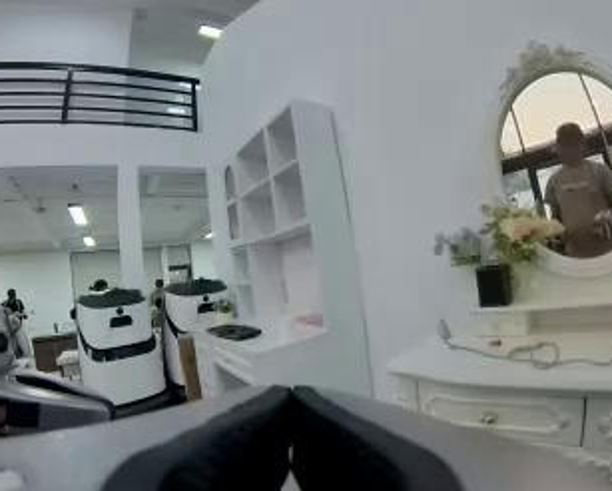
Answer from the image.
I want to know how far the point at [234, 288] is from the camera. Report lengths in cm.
226.1 cm

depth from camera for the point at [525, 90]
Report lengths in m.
0.819 m

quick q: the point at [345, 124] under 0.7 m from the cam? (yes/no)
No

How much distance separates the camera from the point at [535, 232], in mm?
743 mm

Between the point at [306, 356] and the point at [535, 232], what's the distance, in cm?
100.2 cm

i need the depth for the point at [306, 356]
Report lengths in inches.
51.2 in

